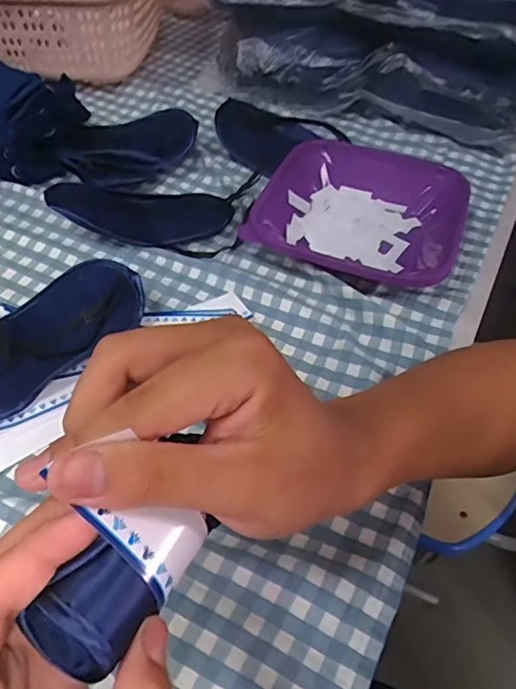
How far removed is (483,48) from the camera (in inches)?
18.24

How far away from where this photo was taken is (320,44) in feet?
1.929

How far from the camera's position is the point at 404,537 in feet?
1.076

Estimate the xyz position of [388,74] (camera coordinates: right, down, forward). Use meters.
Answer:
(0.136, -0.281, 0.547)

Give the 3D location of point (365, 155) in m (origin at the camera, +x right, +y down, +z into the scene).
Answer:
(0.104, -0.184, 0.513)

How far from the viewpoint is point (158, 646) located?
0.187m

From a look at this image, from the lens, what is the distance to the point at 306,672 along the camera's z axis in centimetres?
28.0

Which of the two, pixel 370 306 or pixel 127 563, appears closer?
pixel 127 563

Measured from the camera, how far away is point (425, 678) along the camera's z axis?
92.0 cm

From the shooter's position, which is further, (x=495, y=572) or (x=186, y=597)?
(x=495, y=572)

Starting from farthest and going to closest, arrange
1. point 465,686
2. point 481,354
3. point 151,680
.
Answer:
point 465,686, point 481,354, point 151,680

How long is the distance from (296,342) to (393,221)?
175 millimetres

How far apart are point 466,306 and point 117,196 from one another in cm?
34.0

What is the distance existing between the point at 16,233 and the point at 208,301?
0.199 meters

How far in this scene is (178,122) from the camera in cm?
56.1

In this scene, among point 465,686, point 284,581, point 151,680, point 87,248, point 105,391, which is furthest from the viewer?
point 465,686

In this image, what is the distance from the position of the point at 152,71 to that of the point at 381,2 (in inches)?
12.17

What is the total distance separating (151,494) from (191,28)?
772 mm

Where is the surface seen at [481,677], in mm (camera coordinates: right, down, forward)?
(382, 567, 897)

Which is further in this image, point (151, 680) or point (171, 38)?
point (171, 38)

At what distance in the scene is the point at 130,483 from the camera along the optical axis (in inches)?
7.05

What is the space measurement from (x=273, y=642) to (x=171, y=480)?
16.2 cm

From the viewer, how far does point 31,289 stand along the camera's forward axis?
1.477ft
